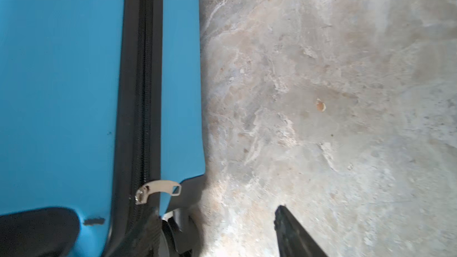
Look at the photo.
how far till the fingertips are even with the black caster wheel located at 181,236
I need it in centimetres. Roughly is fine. ~7 centimetres.
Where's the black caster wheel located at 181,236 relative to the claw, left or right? Left.
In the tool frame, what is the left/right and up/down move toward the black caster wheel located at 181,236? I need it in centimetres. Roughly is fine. Left by 3 centimetres, then down by 13 centimetres.
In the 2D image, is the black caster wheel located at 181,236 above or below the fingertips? Below.
